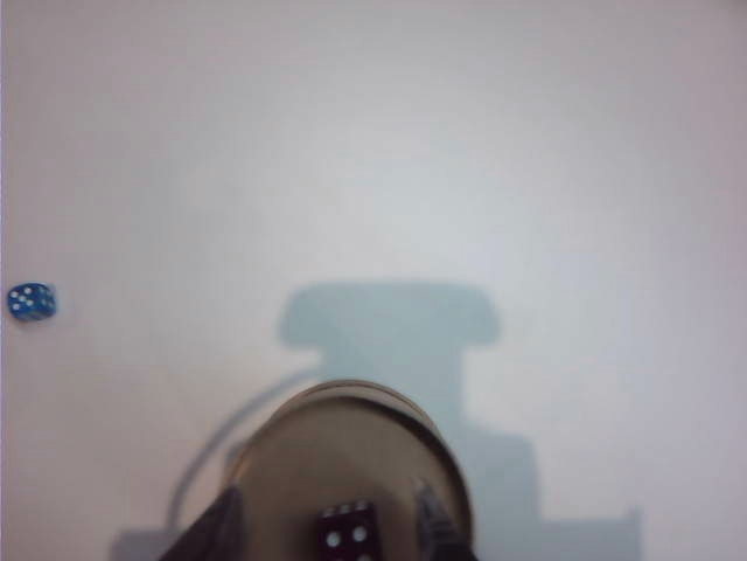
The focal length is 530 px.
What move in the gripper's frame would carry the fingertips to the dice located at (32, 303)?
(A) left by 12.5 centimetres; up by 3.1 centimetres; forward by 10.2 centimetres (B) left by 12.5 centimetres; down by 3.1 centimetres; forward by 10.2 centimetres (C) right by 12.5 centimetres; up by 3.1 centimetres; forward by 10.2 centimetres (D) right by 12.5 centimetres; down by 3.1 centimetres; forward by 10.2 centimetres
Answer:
(B)
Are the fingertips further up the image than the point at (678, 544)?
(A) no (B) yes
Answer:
(B)
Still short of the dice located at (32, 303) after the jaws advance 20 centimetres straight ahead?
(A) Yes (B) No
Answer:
(B)
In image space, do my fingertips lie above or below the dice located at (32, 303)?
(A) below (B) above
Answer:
(A)
